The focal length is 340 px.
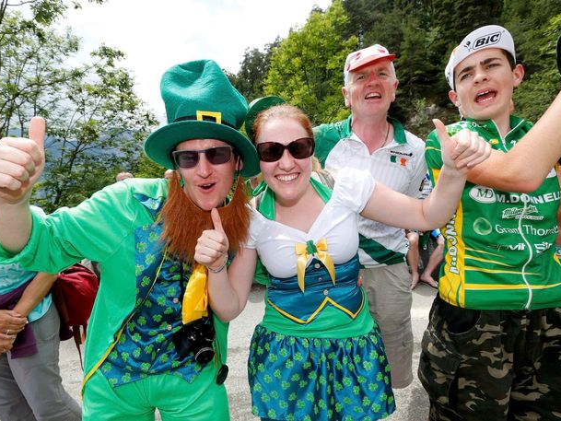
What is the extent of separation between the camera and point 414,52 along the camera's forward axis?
94.9 feet

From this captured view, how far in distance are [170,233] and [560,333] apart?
5.70ft

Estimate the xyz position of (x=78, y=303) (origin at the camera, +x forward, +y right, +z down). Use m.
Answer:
(2.44, -1.43, 0.66)

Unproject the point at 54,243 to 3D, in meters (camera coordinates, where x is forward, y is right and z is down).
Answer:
(1.37, -0.90, 0.13)

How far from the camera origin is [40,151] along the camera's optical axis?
1180mm

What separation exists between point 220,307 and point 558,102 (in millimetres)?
1493

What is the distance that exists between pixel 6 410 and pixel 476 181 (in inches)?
124

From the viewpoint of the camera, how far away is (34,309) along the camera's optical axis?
2.28 meters

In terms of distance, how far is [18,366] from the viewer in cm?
218

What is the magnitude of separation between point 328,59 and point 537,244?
58.2ft

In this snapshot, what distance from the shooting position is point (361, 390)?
1470 mm

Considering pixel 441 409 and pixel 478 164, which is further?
pixel 441 409

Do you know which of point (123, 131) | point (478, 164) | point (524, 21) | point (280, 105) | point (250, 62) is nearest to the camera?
point (478, 164)

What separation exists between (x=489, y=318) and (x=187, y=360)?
4.42 ft

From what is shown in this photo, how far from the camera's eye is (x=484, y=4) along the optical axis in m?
30.2

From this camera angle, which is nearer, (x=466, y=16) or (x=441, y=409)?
(x=441, y=409)

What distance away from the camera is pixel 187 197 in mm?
1570

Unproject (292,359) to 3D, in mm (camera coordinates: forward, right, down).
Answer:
(1502, 53, 658)

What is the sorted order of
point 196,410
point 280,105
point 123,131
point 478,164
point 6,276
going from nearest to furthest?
point 478,164 < point 196,410 < point 280,105 < point 6,276 < point 123,131

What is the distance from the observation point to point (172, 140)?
1553mm

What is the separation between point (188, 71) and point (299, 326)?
1294 millimetres

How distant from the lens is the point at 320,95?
1821 cm

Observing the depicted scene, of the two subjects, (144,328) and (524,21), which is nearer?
(144,328)
